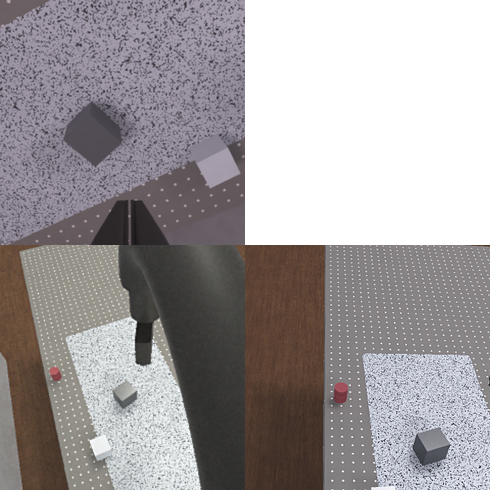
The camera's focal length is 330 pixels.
Next, the distance between the point at x=5, y=129 and the block located at x=93, y=134. Give it in metres. Answer in JSON. Answer: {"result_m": 0.122}
Straight-line distance, the cube located at x=214, y=160 to the point at x=189, y=80 in metres? Answer in JSON. Answer: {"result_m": 0.102}
Tell me the distance between the point at x=204, y=9 and the point at x=48, y=60. Give it in metres. Answer in JSON. Answer: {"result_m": 0.187}
How far is the point at x=79, y=26 located from the point at x=105, y=137 in metres? Answer in JSON. Answer: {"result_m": 0.127}
